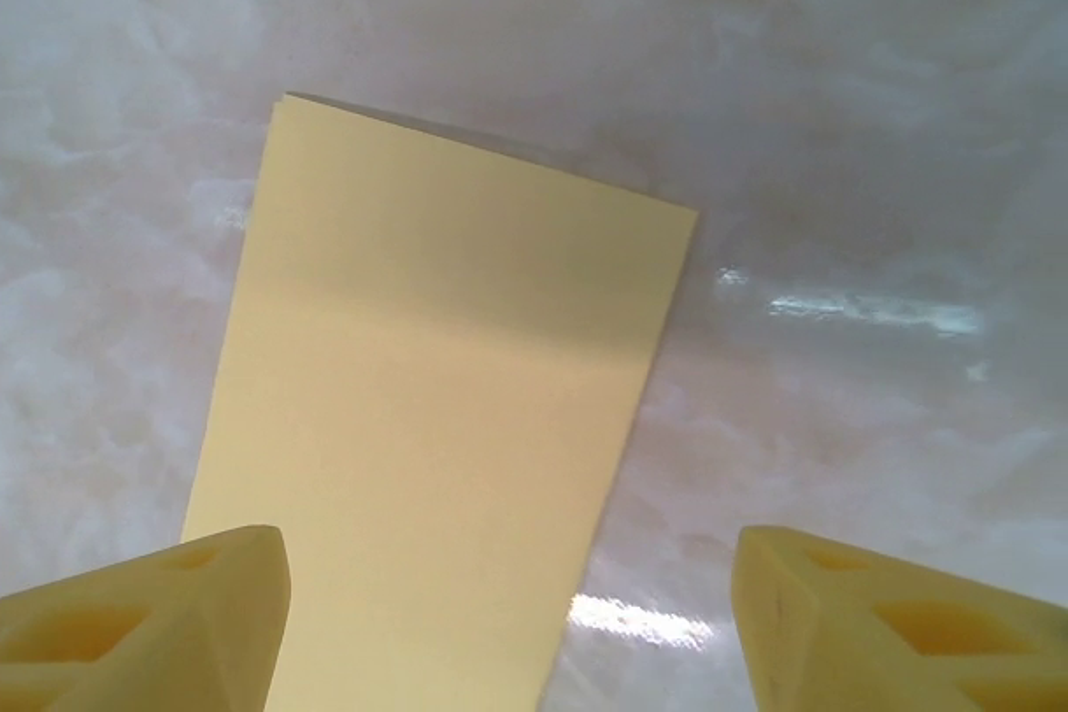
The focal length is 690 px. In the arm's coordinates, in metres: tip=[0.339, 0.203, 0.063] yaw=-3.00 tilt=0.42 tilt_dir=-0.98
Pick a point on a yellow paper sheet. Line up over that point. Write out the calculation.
Yellow paper sheet: pixel (449, 309)
Going straight down, the gripper lands at: (558, 444)
Error right in the picture ≈ -0.023 m
Error up in the picture ≈ 0.029 m
Picture right, in the arm's axes = (cos(yaw), sin(yaw)) = (cos(-3.00), sin(-3.00)) = (-0.990, -0.141)
Picture up, in the arm's axes = (-sin(yaw), cos(yaw)) = (0.141, -0.990)
Move = error right × picture right + error up × picture up = -0.023 × (-0.990, -0.141) + 0.029 × (0.141, -0.990) = (0.027, -0.025) m
New position = tip + move = (0.339, 0.203) + (0.027, -0.025) = (0.366, 0.178) m
Distance to move = √(0.027² + (-0.025)²) = 0.037 m
Lined up before the move (within 0.02 m)? 0.037 ≥ 0.02, so no
